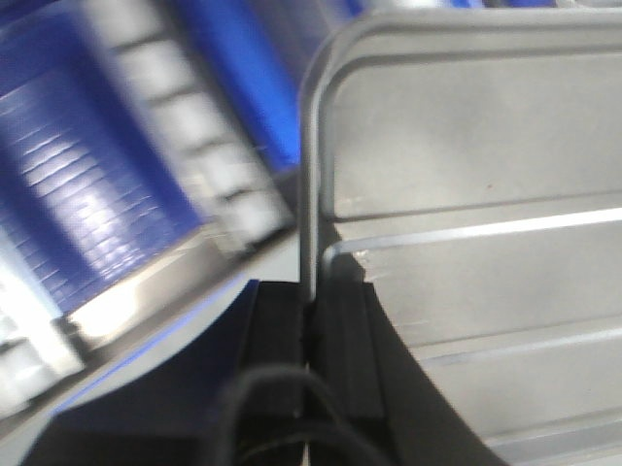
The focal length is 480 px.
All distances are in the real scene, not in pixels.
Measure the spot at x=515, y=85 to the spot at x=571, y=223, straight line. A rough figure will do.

Roughly 5 cm.

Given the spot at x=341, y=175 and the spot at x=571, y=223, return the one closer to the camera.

The spot at x=341, y=175.

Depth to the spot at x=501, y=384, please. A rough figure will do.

Roughly 17 cm.

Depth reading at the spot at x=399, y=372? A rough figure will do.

Roughly 8 cm.

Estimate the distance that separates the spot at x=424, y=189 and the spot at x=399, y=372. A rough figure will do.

Roughly 6 cm.

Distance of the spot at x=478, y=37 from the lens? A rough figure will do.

Roughly 12 cm.

